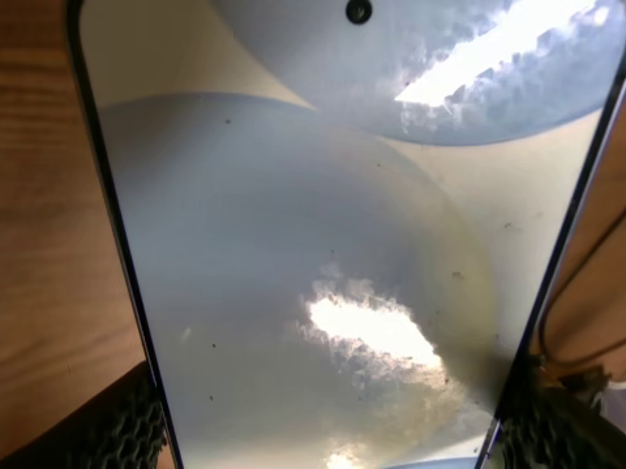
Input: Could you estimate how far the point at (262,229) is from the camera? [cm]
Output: 7.6 centimetres
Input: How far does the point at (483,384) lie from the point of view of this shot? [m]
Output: 0.092 metres
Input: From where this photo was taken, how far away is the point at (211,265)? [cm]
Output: 7.8 centimetres
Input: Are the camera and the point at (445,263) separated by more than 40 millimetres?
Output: yes
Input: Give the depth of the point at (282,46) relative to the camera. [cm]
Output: 6.2 centimetres
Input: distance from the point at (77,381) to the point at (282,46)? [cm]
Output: 30.3 centimetres
